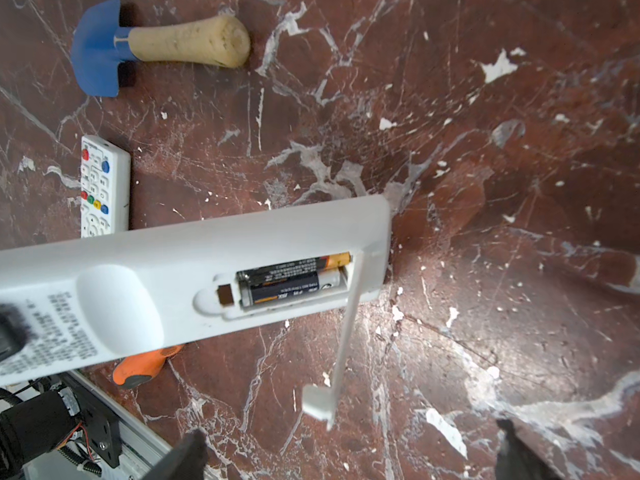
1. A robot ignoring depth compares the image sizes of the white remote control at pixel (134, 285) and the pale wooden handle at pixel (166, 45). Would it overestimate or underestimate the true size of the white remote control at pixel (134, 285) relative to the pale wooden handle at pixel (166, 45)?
Overestimate.
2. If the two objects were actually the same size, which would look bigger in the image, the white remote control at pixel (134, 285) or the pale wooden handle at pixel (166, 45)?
The white remote control.
